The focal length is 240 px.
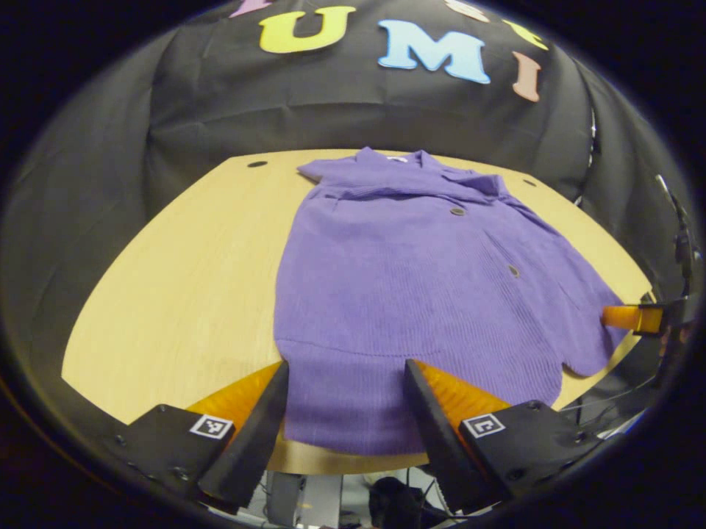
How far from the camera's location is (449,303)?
8.56 inches

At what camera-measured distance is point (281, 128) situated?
667 millimetres

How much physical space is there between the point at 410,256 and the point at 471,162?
72.9 centimetres

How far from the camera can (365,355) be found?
172 millimetres

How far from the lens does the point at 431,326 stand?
0.196m

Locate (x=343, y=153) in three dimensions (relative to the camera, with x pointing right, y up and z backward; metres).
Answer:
(-0.030, 0.408, -0.681)

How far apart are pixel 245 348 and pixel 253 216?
0.837ft

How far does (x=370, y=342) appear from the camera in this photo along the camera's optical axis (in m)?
0.183

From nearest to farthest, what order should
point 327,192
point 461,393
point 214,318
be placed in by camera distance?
point 461,393 < point 214,318 < point 327,192

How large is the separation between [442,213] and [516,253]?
5.42 inches

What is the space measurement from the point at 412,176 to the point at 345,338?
0.391m

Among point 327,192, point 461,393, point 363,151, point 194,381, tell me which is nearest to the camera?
point 461,393

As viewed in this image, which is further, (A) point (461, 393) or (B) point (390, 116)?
(B) point (390, 116)

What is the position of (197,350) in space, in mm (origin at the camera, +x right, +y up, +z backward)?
(-145, -90, -170)

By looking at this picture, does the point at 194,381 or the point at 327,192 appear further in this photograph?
the point at 327,192

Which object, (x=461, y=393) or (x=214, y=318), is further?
(x=214, y=318)

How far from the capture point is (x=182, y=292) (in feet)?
0.731

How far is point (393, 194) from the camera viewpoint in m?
0.386

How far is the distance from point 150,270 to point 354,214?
1.054 feet

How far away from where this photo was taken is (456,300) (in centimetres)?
22.0

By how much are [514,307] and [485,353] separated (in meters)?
0.079

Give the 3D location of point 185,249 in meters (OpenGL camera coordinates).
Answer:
(-0.248, 0.027, -0.284)

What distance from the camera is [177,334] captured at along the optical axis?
0.589ft
